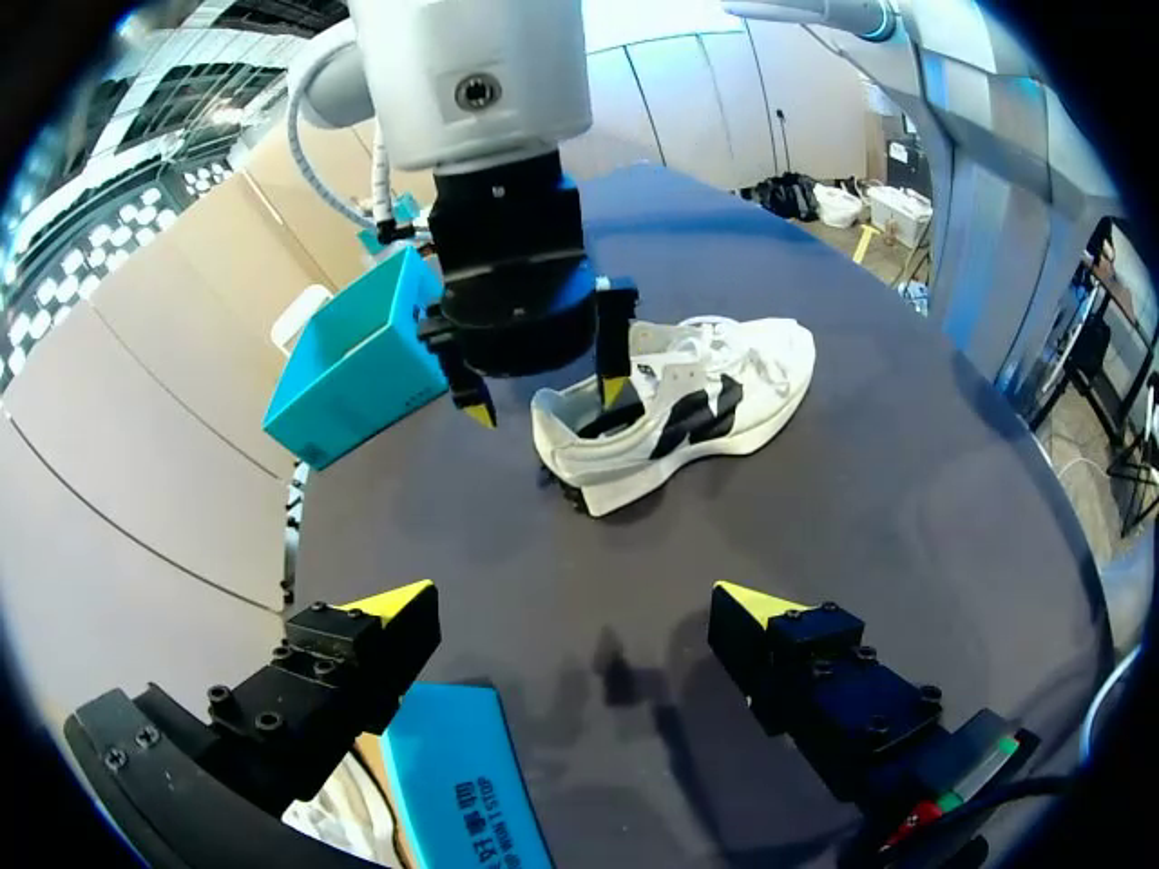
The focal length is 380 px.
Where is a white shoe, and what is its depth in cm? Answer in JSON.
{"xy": [718, 381], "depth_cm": 29.0}
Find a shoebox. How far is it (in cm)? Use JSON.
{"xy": [359, 370], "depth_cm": 45.9}
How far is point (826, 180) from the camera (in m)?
1.828
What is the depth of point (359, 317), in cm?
73.9
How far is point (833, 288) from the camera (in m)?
0.404
